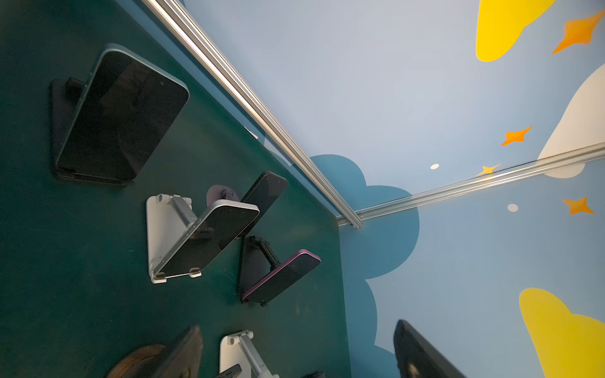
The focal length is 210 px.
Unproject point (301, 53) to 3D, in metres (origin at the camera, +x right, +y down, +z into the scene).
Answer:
(0.004, -0.278, 0.405)

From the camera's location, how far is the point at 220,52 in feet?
1.221

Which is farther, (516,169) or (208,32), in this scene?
(516,169)

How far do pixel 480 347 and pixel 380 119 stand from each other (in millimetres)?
658

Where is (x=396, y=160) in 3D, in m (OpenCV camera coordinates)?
(0.305, -0.137, 0.660)

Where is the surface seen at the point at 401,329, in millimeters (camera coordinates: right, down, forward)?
(42, 46, 87)

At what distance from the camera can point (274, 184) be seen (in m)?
0.367

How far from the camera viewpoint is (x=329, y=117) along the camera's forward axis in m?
0.523

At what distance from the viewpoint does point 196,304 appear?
1.059ft

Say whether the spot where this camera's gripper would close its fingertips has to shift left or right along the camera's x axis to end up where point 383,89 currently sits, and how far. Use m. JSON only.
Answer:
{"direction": "right", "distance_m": 0.187}

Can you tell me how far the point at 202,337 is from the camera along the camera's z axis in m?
0.319

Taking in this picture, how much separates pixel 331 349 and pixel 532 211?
2.408 feet

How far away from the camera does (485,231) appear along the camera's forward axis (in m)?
0.694

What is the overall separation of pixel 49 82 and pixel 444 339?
0.976 m

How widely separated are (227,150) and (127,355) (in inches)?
13.79

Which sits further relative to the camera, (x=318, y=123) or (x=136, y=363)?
(x=318, y=123)

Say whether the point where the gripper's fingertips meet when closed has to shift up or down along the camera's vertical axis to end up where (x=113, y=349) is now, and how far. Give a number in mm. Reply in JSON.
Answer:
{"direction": "down", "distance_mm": 93}

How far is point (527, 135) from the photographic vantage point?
22.89 inches

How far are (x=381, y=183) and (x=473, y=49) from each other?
1.338ft

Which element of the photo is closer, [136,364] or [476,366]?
[136,364]

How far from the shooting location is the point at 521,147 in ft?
2.026

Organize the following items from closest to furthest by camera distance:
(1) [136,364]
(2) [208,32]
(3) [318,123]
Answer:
1. (1) [136,364]
2. (2) [208,32]
3. (3) [318,123]

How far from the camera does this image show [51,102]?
234mm

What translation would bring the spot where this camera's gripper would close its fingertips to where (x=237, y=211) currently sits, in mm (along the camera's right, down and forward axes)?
(-70, -47, 152)

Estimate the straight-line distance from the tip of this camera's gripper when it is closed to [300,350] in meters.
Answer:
0.488

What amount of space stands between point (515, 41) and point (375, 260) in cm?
65.4

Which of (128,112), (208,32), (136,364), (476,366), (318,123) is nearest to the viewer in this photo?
(128,112)
